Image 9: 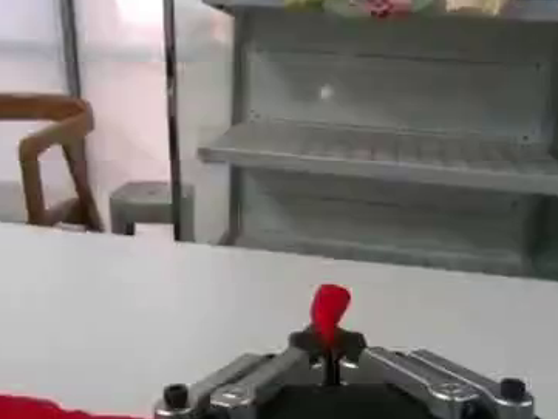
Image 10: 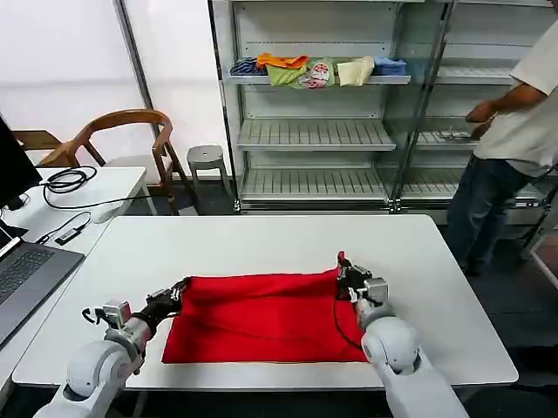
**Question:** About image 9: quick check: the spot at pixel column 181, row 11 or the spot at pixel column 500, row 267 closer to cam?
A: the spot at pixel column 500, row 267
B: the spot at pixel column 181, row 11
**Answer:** B

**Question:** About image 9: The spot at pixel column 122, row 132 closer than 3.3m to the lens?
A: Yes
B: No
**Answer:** A

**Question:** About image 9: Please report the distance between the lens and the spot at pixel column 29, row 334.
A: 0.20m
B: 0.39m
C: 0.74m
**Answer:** B

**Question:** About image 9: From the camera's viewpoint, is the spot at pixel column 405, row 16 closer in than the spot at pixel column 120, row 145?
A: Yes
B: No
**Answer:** A

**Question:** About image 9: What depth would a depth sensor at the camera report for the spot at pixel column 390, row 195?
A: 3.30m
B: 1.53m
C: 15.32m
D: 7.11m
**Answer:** B

